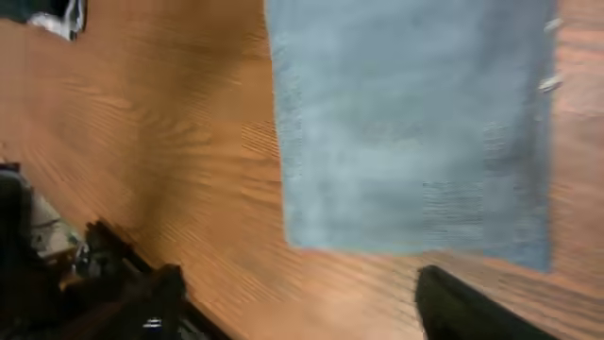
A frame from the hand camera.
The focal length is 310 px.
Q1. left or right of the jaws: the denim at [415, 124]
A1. Right

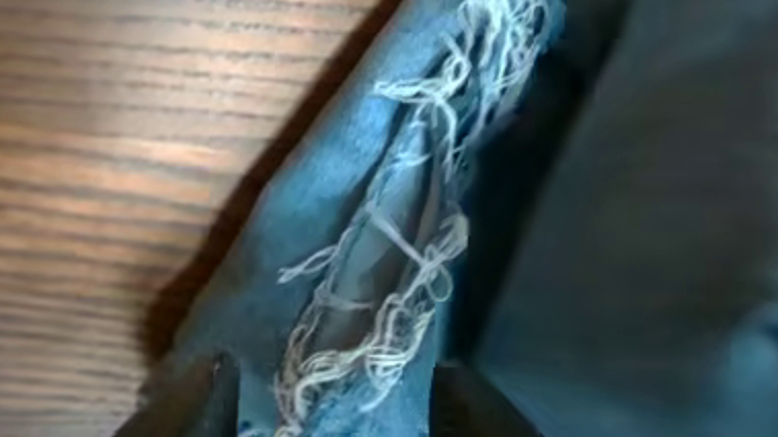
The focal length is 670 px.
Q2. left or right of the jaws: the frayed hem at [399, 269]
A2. Right

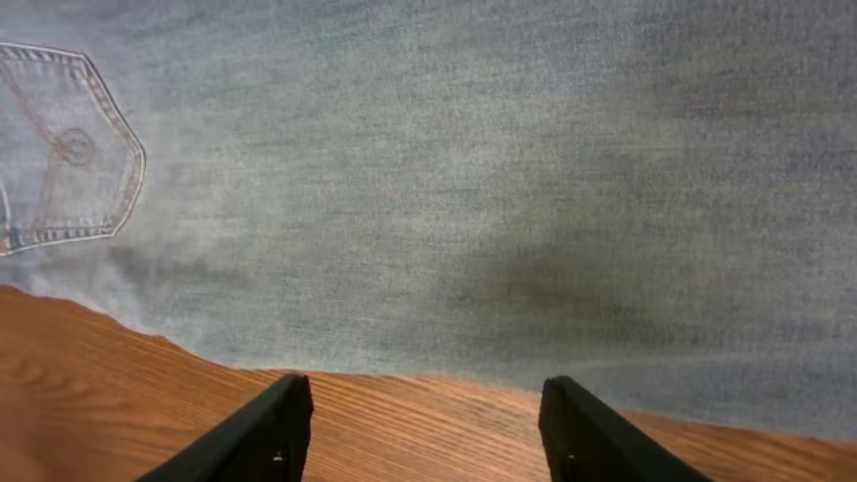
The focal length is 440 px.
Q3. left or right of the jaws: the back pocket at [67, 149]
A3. Left

